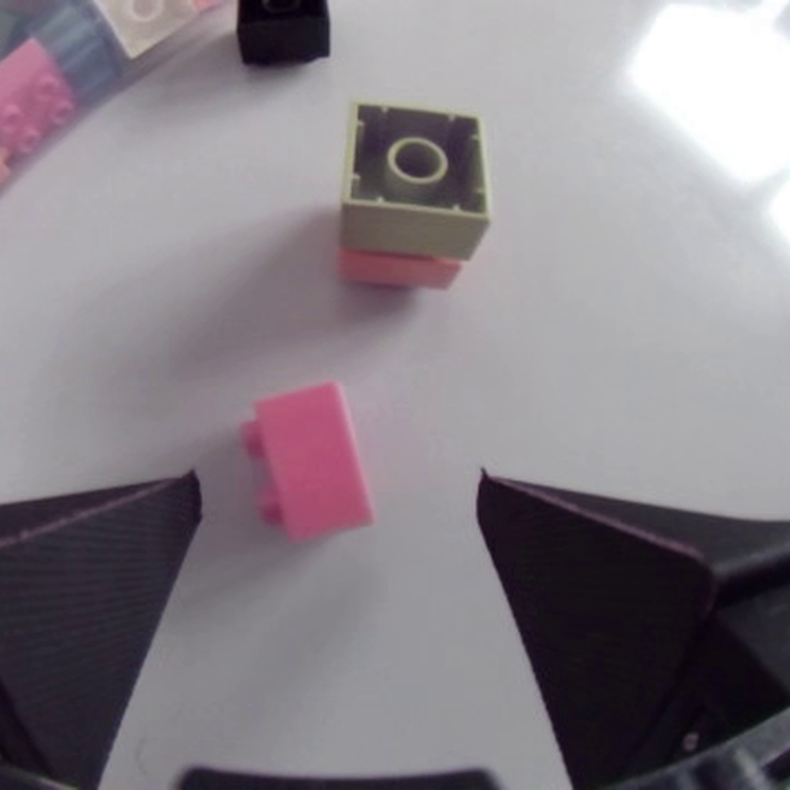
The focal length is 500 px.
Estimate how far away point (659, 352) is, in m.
0.140
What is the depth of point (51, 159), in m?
0.152
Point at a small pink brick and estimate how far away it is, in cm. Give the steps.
Location: (312, 457)
Edges: (287, 394), (323, 534)
Apparent size = sqrt((323 - 287)**2 + (534 - 394)**2) = 145 px
Real size ~ 3.1 cm
Depth = focal length * real size / apparent size = 500 * 3.1 / 145 = 10.7 cm
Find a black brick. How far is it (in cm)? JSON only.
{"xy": [286, 27], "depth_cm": 14.0}
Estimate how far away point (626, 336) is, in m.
0.141
